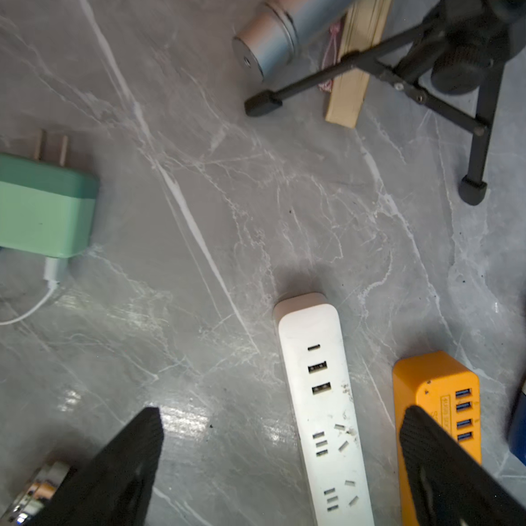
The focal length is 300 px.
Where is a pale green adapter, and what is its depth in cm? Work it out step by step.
Position in the image: (42, 206)
Edges: (32, 252), (49, 162)
Size in the image = √((49 − 32)² + (252 − 162)²) = 92 px
Real size ≈ 4.6 cm
Distance = focal length × real size / size in the image = 300 × 4.6 / 92 = 15.0 cm
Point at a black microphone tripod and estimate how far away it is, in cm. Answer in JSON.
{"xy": [445, 81], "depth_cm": 13.6}
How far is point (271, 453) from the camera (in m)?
0.22
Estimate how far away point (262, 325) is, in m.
0.21
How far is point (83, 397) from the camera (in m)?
0.20
